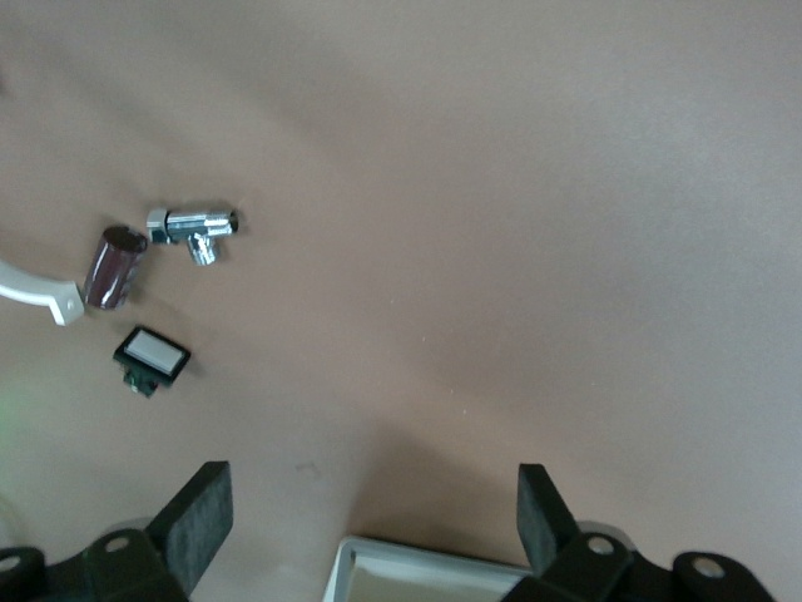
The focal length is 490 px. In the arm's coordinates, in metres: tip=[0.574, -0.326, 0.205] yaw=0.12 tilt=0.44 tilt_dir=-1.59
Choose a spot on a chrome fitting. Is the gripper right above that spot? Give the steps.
Chrome fitting: pixel (192, 226)
Spot straight below the gripper: (407, 245)
Offset right in the image ≈ -0.146 m
Offset up in the image ≈ 0.022 m
Image right, in the arm's axes = (cos(yaw), sin(yaw)) = (cos(0.12), sin(0.12)) = (0.993, 0.120)
Image up, in the arm's axes = (-sin(yaw), cos(yaw)) = (-0.120, 0.993)
Move = offset right × image right + offset up × image up = -0.146 × (0.993, 0.120) + 0.022 × (-0.120, 0.993) = (-0.148, 0.004) m
Goal = tip + move = (0.574, -0.326) + (-0.148, 0.004) = (0.426, -0.322) m
Distance to move = √((-0.148)² + 0.004²) = 0.148 m
Lined up (within 0.02 m)? 0.148 ≥ 0.02, so no
